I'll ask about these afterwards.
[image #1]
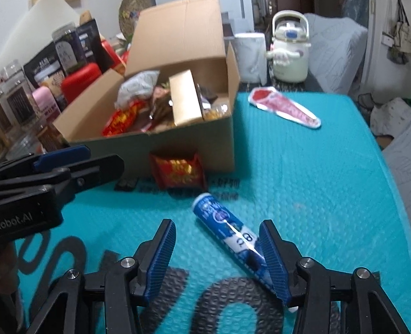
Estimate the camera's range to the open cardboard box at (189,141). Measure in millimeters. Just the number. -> 218
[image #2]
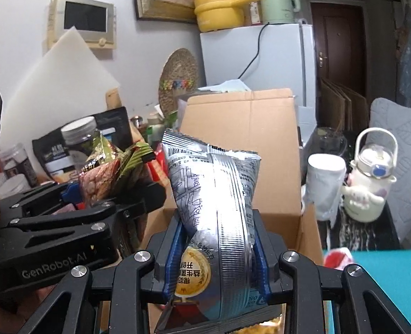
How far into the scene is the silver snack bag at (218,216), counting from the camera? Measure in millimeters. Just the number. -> 90
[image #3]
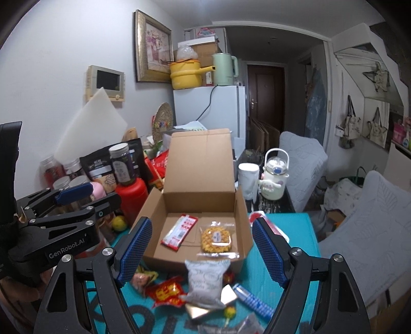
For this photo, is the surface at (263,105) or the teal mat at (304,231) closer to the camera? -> teal mat at (304,231)
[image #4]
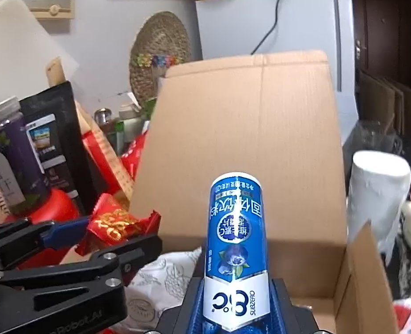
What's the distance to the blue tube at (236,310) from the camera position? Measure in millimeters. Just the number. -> 86
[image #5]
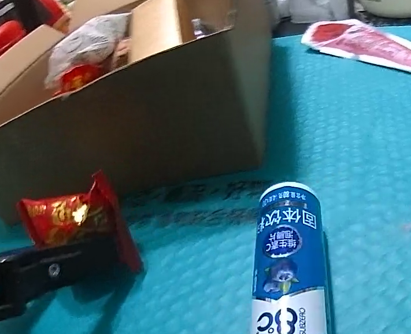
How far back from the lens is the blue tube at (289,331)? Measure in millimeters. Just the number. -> 93
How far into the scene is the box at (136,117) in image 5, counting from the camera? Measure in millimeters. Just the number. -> 192
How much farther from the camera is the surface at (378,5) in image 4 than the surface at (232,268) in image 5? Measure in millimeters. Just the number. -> 2314
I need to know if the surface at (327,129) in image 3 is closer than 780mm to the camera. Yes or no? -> no
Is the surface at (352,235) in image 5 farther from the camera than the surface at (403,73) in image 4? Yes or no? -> no
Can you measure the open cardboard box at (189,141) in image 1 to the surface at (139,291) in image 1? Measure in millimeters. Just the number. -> 172
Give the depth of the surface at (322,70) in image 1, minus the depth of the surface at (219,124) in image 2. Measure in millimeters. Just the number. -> 104
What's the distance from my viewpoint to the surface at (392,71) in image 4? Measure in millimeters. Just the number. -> 2751
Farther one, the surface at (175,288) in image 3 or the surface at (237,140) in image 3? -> surface at (237,140) in image 3
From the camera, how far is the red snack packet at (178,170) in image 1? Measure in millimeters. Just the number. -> 222
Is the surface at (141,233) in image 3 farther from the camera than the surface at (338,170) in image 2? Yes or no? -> no
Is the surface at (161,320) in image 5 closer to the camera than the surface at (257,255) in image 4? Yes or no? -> no
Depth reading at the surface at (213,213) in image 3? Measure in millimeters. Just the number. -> 510
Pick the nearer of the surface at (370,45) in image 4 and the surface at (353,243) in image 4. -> surface at (353,243) in image 4
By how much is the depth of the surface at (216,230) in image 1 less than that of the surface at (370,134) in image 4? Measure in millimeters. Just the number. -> 279
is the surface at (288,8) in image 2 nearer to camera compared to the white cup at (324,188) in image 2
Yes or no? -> no
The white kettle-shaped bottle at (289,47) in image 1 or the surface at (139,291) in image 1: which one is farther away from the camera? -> white kettle-shaped bottle at (289,47) in image 1
